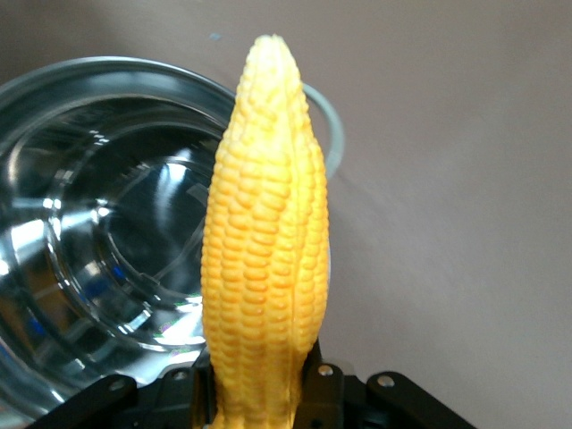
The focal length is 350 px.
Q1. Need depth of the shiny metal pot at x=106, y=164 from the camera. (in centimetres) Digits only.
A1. 27.8

